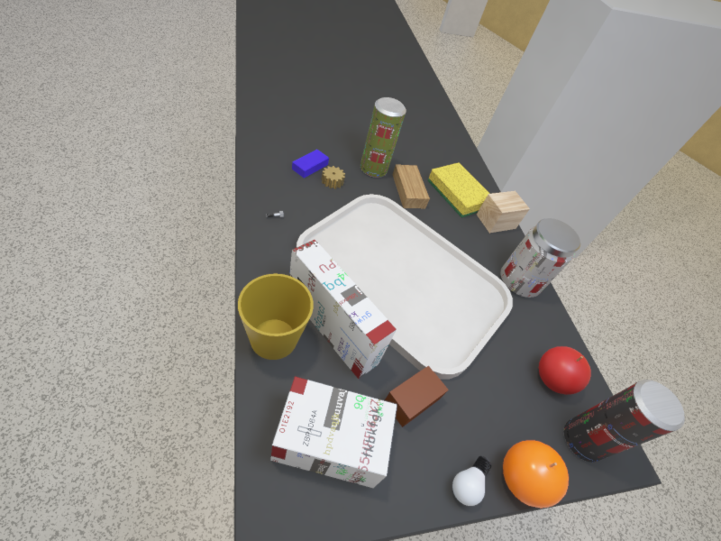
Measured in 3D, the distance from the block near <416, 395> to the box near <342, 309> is 13.5 cm.
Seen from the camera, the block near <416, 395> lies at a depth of 47.9 cm.
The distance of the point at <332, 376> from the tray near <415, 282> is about 20.1 cm.
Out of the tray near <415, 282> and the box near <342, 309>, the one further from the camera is the tray.
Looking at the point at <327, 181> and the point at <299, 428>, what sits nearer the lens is the point at <299, 428>.
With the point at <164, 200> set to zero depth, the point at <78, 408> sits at -50.9 cm.
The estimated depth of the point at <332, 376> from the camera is 50.6 cm.
